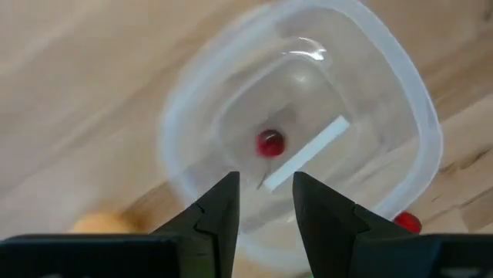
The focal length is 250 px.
For my lab report, what is the width of the red cherry at column 271, row 142, in metres? A rough figure will do. Digits only.
0.02

depth from camera for the red cherry at column 271, row 142
(Unit: metres) A rough figure will do. Digits only.
0.21

